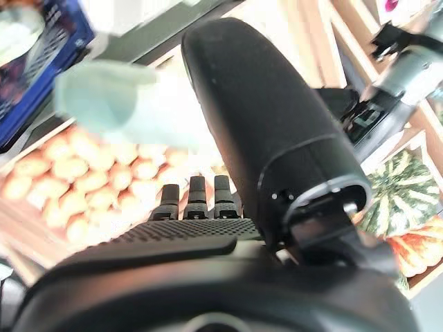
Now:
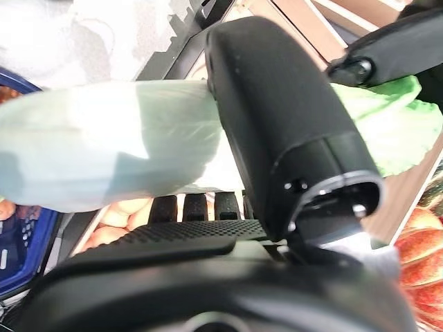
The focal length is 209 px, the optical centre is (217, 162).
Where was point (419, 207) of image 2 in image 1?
hidden
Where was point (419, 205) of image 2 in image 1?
hidden
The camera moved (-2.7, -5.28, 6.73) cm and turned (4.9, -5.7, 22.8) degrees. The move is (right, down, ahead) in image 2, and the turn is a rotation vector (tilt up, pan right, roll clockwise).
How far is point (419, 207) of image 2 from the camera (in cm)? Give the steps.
In image 1: hidden, so can't triangulate
Estimated depth ≈ 38.3 cm
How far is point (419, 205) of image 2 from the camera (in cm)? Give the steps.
In image 1: hidden, so can't triangulate
Estimated depth ≈ 38.7 cm
